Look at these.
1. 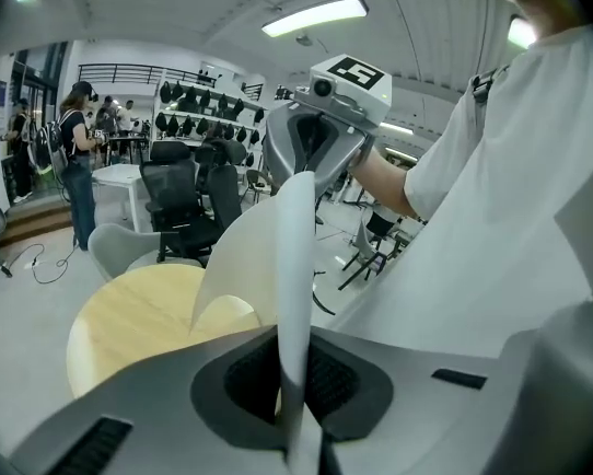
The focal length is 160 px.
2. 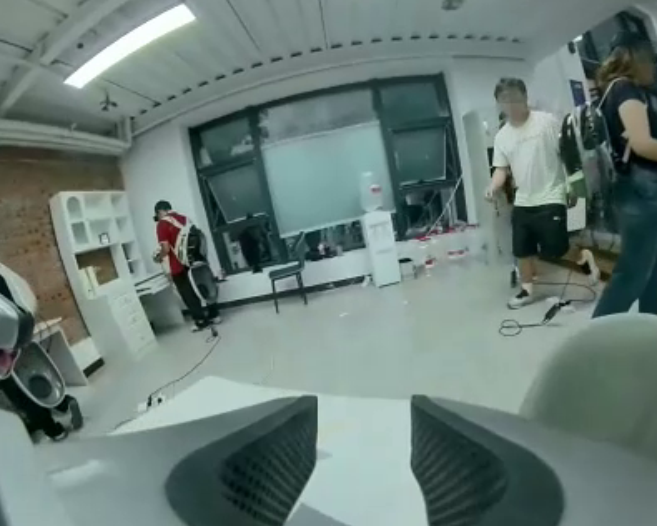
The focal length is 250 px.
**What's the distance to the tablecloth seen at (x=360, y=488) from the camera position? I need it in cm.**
18.1 centimetres

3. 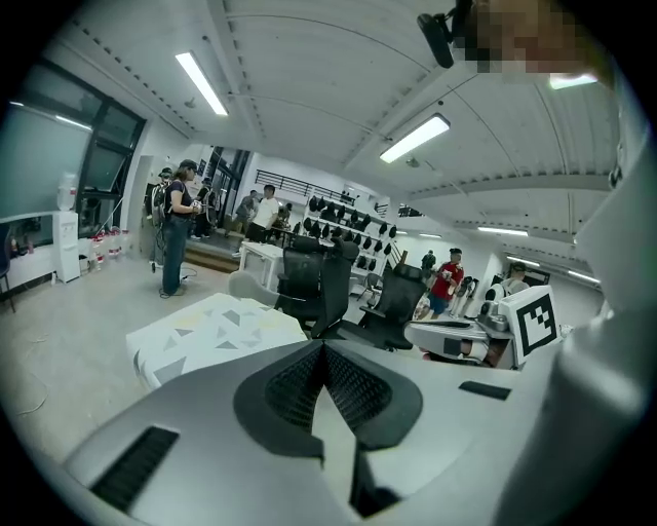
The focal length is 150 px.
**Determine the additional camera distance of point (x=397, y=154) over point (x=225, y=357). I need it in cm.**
136.9 centimetres

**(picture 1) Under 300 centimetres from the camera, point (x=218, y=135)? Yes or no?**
yes

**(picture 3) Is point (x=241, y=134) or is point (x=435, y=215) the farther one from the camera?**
point (x=435, y=215)

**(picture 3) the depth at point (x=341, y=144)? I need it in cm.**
245.6 centimetres

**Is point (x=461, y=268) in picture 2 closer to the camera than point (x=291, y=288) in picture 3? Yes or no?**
no

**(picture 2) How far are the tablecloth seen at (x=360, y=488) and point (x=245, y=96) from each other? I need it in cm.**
367.2 centimetres

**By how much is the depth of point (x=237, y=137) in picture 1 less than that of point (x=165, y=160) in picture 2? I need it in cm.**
57.1 centimetres

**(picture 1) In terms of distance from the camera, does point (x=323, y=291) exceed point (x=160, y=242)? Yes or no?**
yes

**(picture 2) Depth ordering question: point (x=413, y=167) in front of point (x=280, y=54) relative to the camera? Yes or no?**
no

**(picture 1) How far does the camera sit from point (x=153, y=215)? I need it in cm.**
87.3 centimetres

